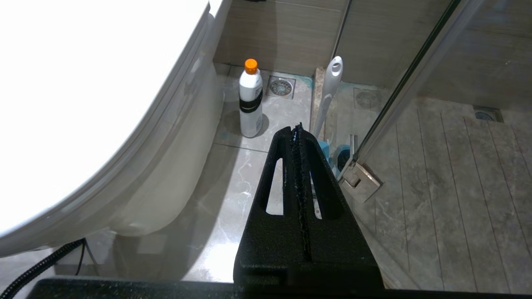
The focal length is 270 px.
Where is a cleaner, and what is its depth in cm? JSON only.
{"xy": [250, 99], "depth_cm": 70.3}
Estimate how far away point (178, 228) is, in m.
0.691
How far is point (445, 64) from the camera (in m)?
0.265
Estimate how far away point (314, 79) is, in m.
0.939
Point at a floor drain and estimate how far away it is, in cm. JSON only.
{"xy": [281, 87], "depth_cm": 96.2}
